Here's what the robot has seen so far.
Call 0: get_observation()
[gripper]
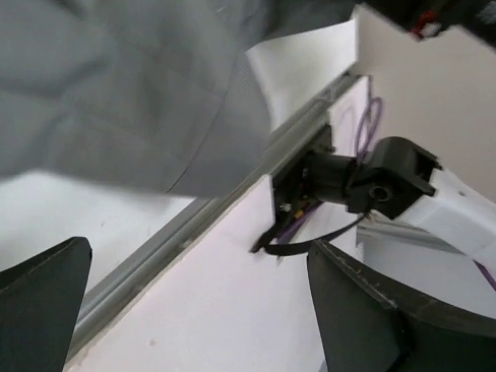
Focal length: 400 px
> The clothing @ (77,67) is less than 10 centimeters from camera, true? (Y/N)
N
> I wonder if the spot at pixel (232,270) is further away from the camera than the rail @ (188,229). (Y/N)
Y
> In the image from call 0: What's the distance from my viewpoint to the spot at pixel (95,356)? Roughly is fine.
around 26 centimeters
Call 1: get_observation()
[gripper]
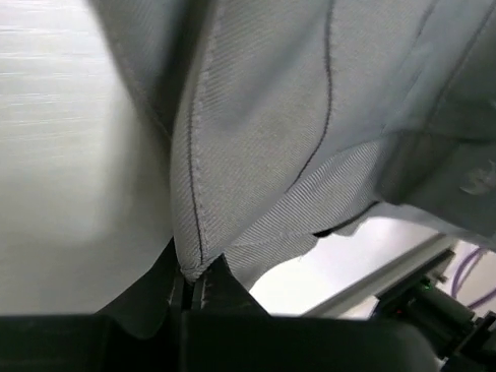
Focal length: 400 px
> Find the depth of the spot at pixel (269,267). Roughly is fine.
around 21 centimeters
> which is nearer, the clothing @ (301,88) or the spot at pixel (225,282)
the spot at pixel (225,282)
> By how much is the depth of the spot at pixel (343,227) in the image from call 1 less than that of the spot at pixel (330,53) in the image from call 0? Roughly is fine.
34 centimeters
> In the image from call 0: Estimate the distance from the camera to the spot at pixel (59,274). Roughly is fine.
around 12 centimeters
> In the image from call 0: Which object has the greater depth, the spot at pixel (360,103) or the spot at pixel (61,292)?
the spot at pixel (360,103)
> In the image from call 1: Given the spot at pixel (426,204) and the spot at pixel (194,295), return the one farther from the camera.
the spot at pixel (426,204)
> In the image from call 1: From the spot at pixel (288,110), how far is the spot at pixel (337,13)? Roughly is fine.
around 4 centimeters
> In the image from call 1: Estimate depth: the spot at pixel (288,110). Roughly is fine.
around 15 centimeters
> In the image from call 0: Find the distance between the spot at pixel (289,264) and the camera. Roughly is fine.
around 55 centimeters
